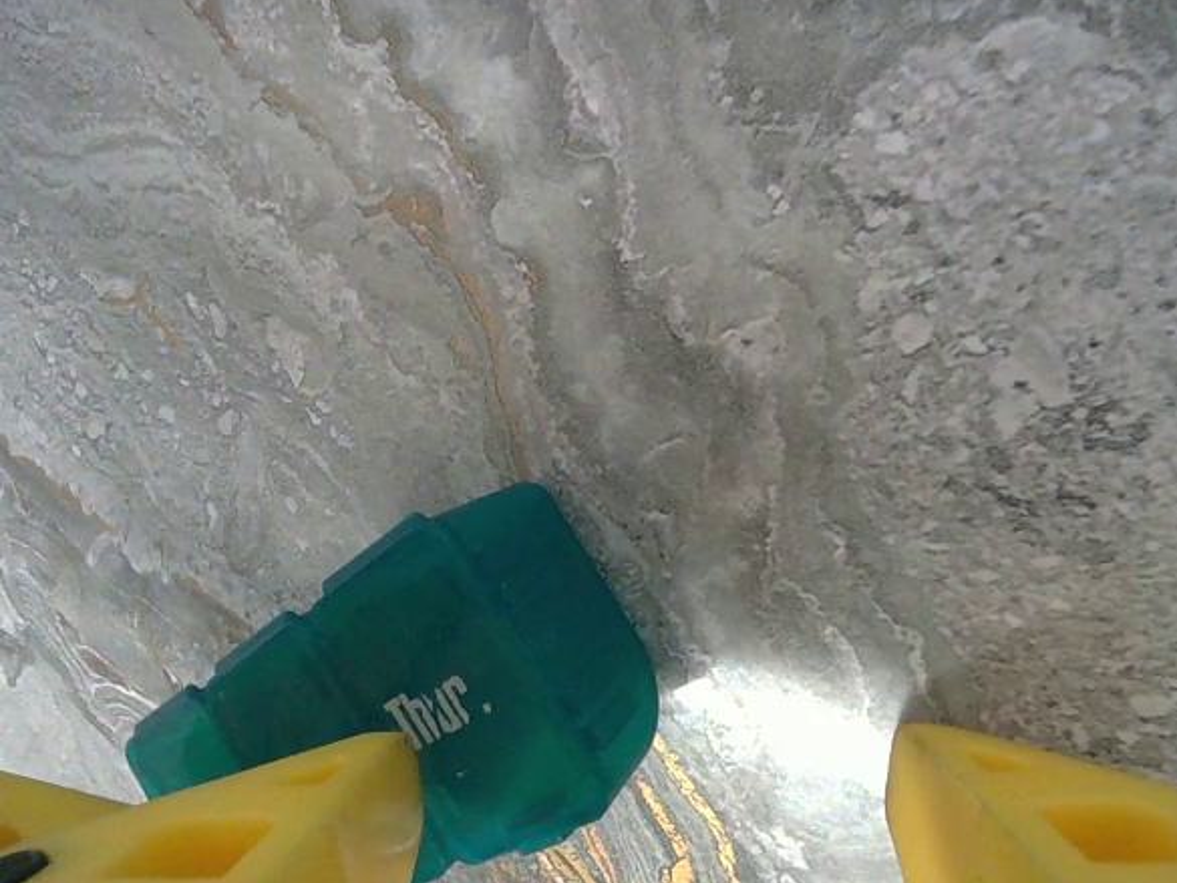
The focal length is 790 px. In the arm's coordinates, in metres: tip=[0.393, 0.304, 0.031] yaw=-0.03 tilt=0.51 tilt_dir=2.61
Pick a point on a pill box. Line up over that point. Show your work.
Pill box: at (463, 670)
Where the gripper would land: (655, 764)
Offset right in the image ≈ -0.018 m
Offset up in the image ≈ 0.012 m
Image right, in the arm's axes = (cos(yaw), sin(yaw)) = (cos(-0.03), sin(-0.03)) = (1.000, -0.030)
Image up, in the arm's axes = (-sin(yaw), cos(yaw)) = (0.030, 1.000)
Move = offset right × image right + offset up × image up = -0.018 × (1.000, -0.030) + 0.012 × (0.030, 1.000) = (-0.018, 0.013) m
Target = tip + move = (0.393, 0.304) + (-0.018, 0.013) = (0.375, 0.317) m
Length of the move = √((-0.018)² + 0.013²) = 0.022 m
Lined up before moving (within 0.02 m)? 0.022 ≥ 0.02, so no
